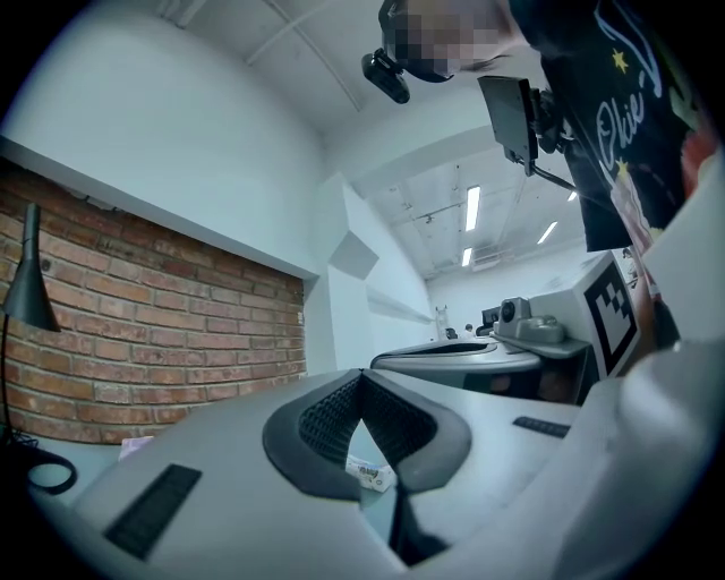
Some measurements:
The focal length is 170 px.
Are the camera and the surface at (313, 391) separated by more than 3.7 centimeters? Yes.
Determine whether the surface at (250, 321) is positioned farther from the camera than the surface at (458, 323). No.
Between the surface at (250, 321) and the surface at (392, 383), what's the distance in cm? 71.4
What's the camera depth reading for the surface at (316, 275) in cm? 88.3
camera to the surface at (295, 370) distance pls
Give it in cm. 72.2
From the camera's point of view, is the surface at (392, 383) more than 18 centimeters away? No.
